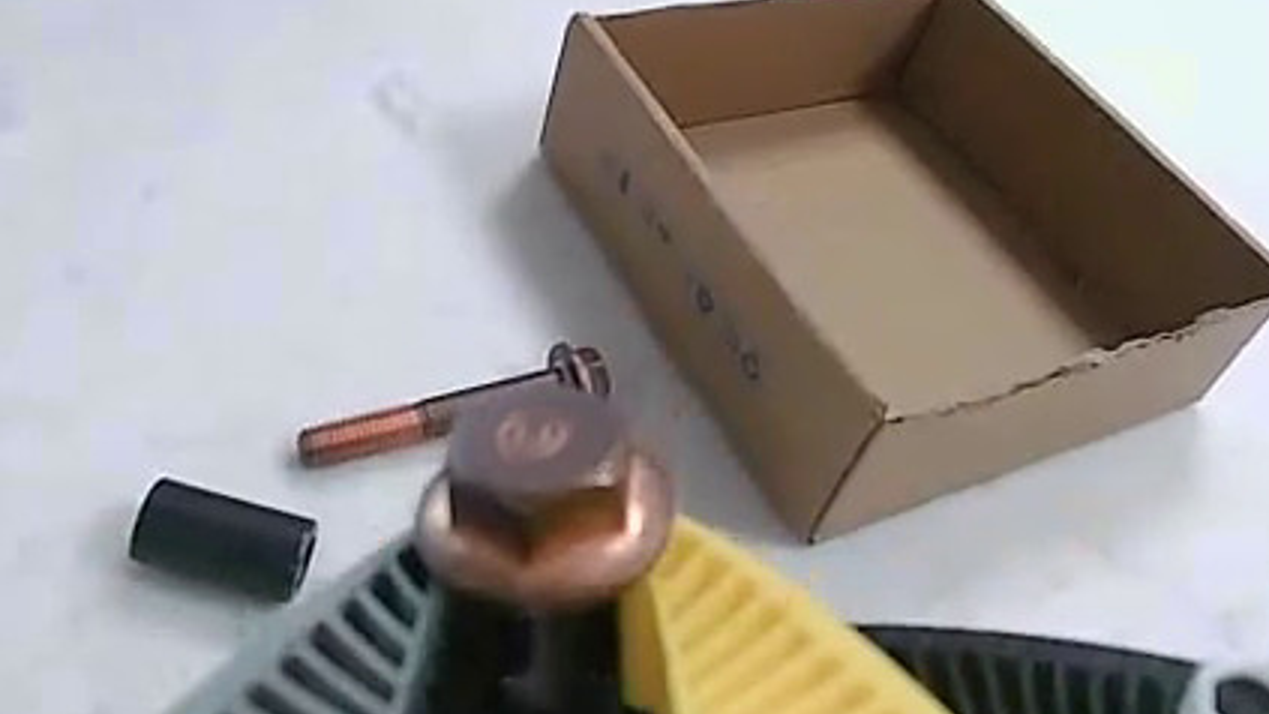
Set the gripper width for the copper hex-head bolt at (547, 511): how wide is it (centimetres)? 1.8 cm
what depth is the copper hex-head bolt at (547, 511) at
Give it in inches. 4.1 in
